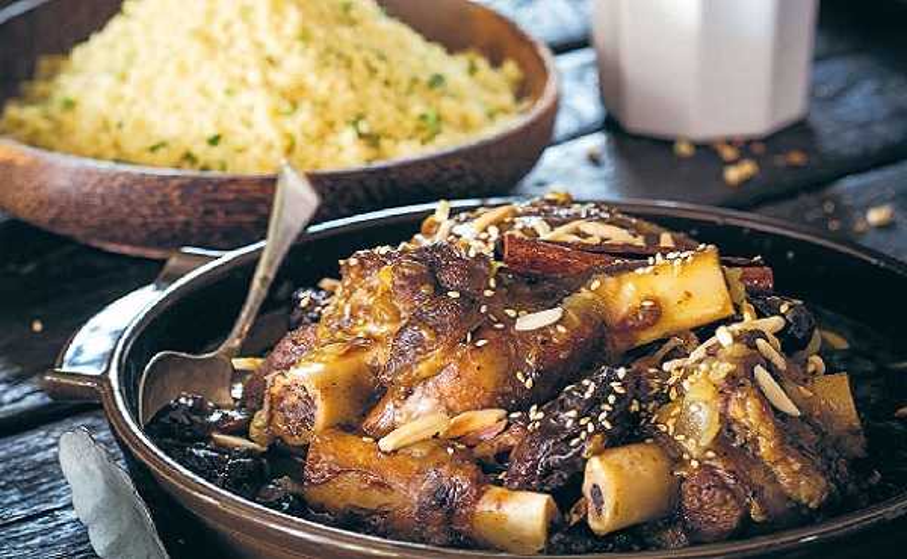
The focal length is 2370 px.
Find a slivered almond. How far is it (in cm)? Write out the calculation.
Location: (414, 431)
Edge pixels: (378, 447), (449, 419)
Apparent size = sqrt((449 - 378)**2 + (447 - 419)**2) = 76 px
Actual size ~ 2.3 cm
Depth = focal length * actual size / apparent size = 2370 * 2.3 / 76 = 71.7 cm
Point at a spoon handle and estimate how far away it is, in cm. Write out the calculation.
Location: (275, 248)
Edge pixels: (230, 357), (303, 177)
Apparent size = sqrt((303 - 230)**2 + (357 - 177)**2) = 194 px
Actual size ~ 7.1 cm
Depth = focal length * actual size / apparent size = 2370 * 7.1 / 194 = 86.7 cm
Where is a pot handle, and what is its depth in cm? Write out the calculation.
Location: (108, 331)
Edge pixels: (50, 396), (195, 248)
Apparent size = sqrt((195 - 50)**2 + (396 - 248)**2) = 207 px
Actual size ~ 7.3 cm
Depth = focal length * actual size / apparent size = 2370 * 7.3 / 207 = 83.6 cm
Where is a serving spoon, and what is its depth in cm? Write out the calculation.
Location: (218, 360)
Edge pixels: (145, 423), (312, 188)
Apparent size = sqrt((312 - 145)**2 + (423 - 188)**2) = 288 px
Actual size ~ 10.1 cm
Depth = focal length * actual size / apparent size = 2370 * 10.1 / 288 = 83.1 cm
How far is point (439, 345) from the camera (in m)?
0.73
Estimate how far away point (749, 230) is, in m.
0.86
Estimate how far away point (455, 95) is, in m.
1.16
